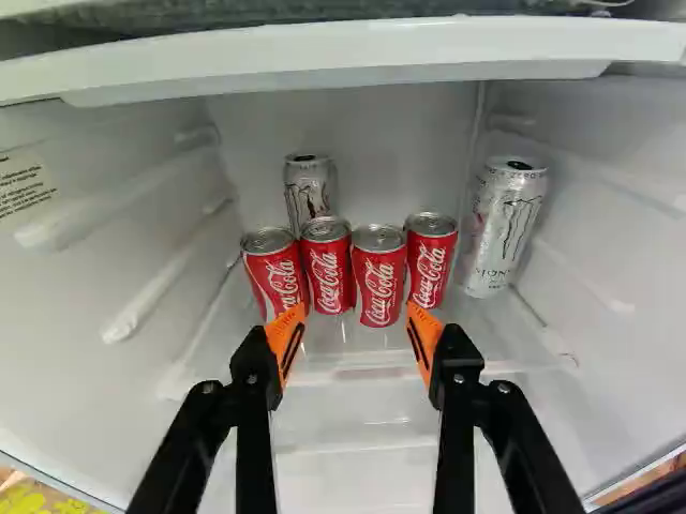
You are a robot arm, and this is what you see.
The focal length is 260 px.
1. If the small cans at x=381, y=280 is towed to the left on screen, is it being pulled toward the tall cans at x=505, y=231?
no
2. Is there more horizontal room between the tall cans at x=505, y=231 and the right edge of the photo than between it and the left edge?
no
